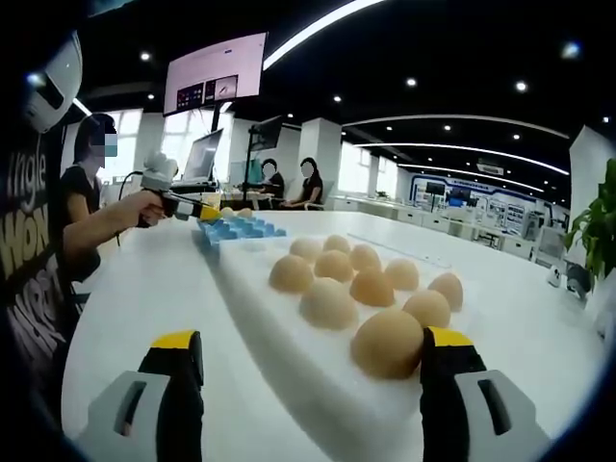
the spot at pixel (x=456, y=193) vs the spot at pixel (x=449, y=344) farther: the spot at pixel (x=456, y=193)
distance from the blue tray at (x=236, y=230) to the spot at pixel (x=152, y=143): 4.78 metres
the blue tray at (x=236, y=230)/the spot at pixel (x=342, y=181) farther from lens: the spot at pixel (x=342, y=181)
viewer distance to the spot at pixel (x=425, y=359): 0.07 metres
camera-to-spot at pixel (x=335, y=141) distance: 4.38 metres
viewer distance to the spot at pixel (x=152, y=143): 3.05 metres
